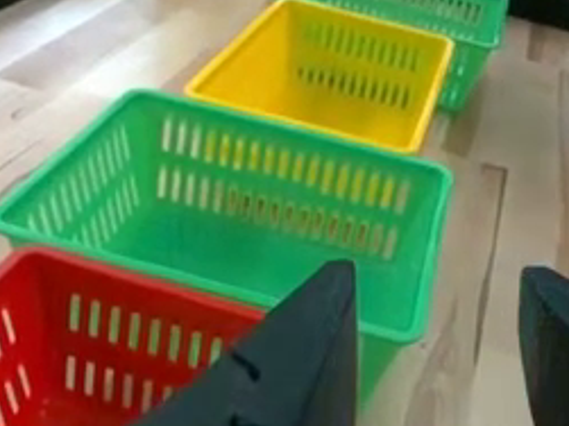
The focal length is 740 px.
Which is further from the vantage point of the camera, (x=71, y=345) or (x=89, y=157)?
(x=89, y=157)

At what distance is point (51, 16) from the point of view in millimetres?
524

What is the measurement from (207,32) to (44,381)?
0.33 m

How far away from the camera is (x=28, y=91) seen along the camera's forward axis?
0.44 metres

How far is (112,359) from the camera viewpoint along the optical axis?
0.26 metres

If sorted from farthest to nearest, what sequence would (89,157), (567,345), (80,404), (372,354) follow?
(89,157), (80,404), (372,354), (567,345)

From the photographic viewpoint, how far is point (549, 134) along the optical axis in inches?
18.76

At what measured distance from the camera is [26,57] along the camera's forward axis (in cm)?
47.1

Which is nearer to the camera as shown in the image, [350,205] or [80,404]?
[80,404]

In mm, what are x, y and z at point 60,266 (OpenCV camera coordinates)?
(-71, 17, 248)

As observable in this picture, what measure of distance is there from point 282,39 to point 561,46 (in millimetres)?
284

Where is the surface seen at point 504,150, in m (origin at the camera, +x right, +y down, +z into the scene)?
(0.140, -0.040, 0.452)

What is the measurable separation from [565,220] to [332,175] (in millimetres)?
152

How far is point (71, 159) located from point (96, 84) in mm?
170

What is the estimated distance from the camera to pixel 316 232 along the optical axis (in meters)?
0.34

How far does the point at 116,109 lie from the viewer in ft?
1.06

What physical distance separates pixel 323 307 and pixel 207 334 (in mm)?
159

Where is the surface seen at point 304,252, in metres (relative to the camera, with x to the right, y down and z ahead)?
(0.010, 0.018, 0.345)

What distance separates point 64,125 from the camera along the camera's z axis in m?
0.41

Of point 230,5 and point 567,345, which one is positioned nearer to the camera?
point 567,345

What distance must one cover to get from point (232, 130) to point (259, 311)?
4.73 inches

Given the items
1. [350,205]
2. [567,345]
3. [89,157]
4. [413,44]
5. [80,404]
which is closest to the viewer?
[567,345]

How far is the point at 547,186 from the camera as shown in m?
0.42
